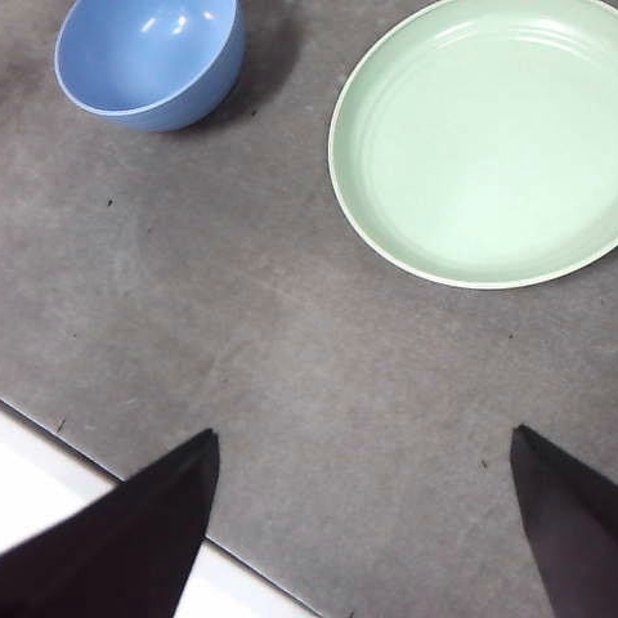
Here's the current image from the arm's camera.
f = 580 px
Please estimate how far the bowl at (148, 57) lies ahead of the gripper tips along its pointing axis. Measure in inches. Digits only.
14.8
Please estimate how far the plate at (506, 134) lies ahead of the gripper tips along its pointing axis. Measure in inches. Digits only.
10.7
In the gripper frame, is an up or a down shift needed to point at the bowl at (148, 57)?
up
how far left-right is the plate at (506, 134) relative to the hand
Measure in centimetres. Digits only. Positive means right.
8.8
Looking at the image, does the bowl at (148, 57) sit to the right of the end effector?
No.
